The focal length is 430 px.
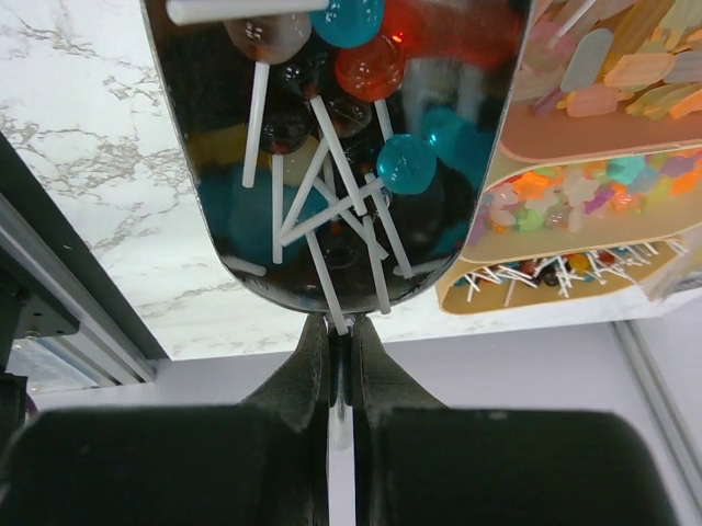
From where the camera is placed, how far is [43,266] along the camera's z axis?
312 mm

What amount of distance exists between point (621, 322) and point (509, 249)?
1.723 ft

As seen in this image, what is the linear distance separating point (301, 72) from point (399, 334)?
49.5 centimetres

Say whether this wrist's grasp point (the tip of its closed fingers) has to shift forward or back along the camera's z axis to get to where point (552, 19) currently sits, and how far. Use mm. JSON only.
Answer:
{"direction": "forward", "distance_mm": 21}

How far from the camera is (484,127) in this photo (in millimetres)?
83

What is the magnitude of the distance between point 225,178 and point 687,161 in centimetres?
30.1

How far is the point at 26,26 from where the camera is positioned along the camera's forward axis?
0.165m

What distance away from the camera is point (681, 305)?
2.001ft

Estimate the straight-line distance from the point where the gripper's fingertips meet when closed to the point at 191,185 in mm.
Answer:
157

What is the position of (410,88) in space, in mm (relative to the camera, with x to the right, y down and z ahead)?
(12, -33, 81)

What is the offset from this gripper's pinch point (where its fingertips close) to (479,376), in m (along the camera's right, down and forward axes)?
(0.195, 0.145, 0.482)

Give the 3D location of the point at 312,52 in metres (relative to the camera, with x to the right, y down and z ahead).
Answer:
(-0.006, -0.037, 0.074)

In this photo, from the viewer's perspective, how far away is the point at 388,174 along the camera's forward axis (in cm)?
8.8

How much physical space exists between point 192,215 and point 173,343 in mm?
242

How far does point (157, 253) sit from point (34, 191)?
0.282ft

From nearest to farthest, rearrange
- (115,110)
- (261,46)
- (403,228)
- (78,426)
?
1. (78,426)
2. (261,46)
3. (403,228)
4. (115,110)

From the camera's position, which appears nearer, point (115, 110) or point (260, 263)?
point (260, 263)

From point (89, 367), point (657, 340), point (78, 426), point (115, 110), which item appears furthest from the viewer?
point (657, 340)

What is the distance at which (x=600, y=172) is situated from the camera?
0.264 m

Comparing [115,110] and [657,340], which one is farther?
[657,340]

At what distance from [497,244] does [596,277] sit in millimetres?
136

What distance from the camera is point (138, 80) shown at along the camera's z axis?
191 mm

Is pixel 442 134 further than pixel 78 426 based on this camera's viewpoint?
Yes

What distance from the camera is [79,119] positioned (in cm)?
20.5

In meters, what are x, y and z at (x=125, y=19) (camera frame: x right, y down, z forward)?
(-0.088, -0.097, 0.168)

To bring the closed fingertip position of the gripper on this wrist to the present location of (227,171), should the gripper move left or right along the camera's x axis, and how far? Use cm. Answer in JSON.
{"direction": "left", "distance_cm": 2.3}

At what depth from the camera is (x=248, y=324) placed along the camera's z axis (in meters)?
0.453
